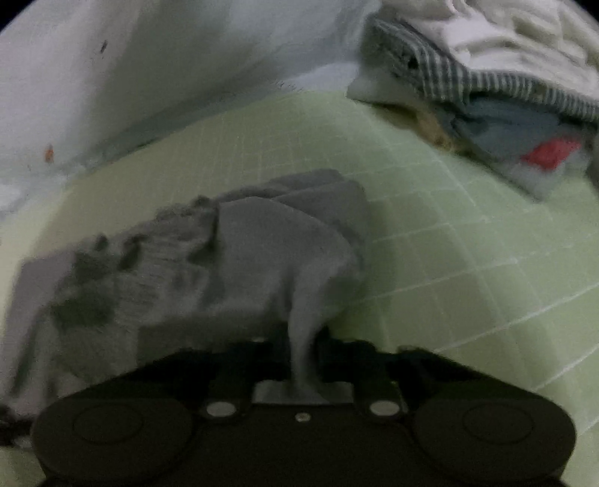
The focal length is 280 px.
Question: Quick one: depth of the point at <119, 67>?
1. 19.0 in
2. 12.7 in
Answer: 2.

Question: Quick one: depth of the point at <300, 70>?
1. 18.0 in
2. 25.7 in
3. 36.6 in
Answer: 1.

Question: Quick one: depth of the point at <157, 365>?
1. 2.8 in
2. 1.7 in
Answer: 1.

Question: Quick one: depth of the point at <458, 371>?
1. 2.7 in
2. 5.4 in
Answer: 1.

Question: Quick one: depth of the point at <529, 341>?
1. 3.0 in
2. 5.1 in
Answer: 2.

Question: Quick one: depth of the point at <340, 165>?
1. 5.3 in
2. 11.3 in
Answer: 2.

